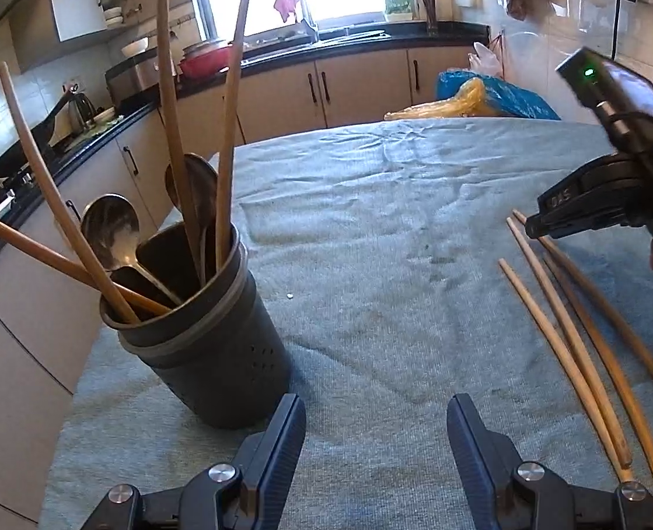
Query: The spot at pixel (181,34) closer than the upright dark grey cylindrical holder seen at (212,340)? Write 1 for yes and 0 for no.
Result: 0
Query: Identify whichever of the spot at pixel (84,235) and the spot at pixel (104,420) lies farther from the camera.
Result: spot at pixel (104,420)
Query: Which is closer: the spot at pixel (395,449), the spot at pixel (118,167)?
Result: spot at pixel (395,449)
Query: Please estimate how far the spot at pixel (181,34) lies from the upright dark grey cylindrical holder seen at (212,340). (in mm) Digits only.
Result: 2148
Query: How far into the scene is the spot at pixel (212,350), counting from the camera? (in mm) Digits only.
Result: 156
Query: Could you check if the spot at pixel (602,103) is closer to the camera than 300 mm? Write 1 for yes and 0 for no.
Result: 1
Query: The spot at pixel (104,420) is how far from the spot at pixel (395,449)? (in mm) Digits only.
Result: 215
